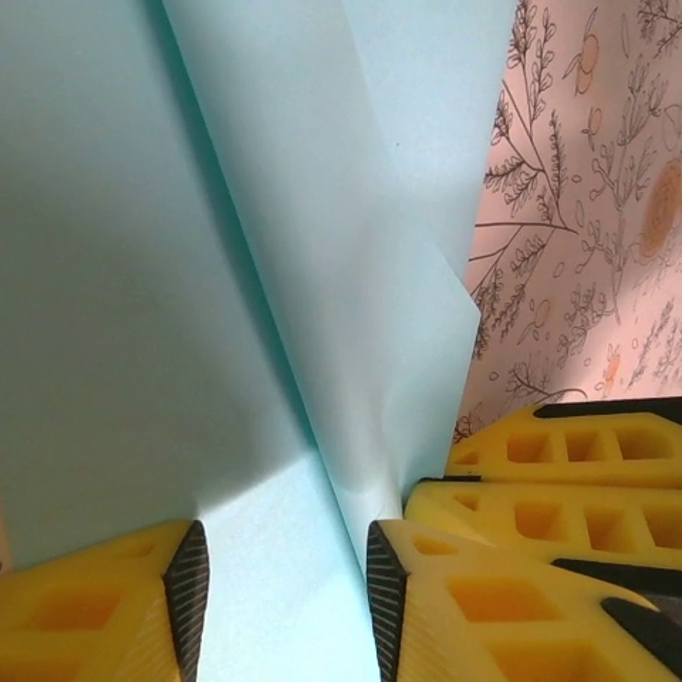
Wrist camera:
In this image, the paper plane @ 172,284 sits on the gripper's left.
